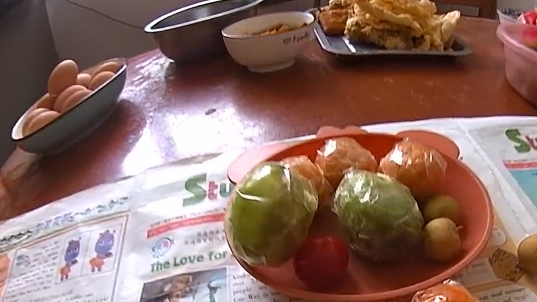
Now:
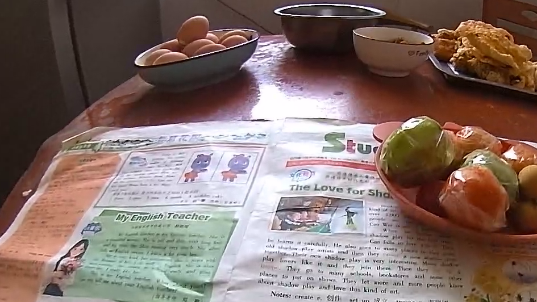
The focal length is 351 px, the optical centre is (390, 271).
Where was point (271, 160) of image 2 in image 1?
[134, 232]
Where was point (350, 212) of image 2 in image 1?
[212, 288]
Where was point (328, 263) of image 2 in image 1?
out of view
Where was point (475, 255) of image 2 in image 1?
out of view
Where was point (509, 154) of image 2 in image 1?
[395, 157]
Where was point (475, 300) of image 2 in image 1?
out of view
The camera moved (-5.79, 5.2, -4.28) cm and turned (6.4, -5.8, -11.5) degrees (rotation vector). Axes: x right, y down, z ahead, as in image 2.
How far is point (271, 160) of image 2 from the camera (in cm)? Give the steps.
Same point in image 1: (134, 232)
Lens distortion: too large to triangulate
Estimated depth ≈ 26.2 cm
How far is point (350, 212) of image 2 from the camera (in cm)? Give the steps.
Same point in image 1: (212, 288)
Lens distortion: too large to triangulate
Estimated depth ≈ 23.5 cm
